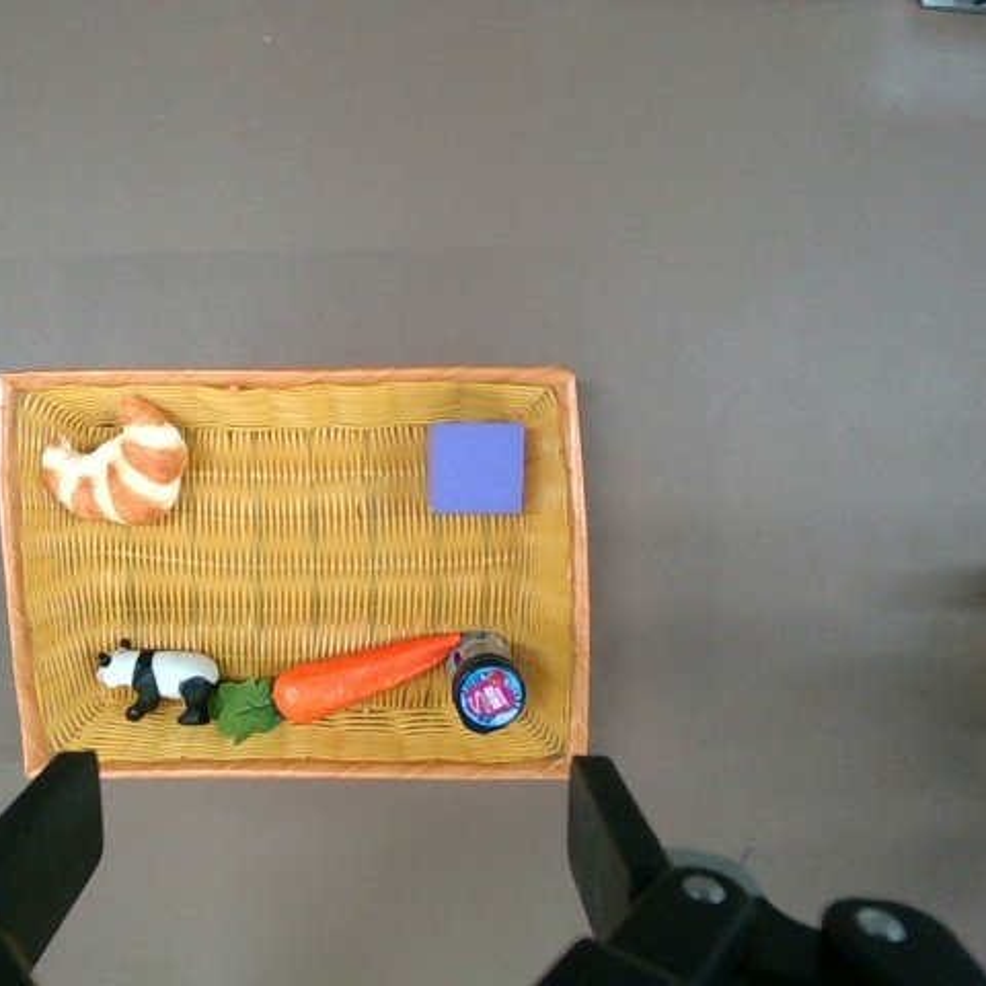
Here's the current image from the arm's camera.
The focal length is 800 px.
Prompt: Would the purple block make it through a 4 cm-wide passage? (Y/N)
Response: N

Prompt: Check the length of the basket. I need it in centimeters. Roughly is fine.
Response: 40

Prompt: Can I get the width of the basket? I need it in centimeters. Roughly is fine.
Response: 28

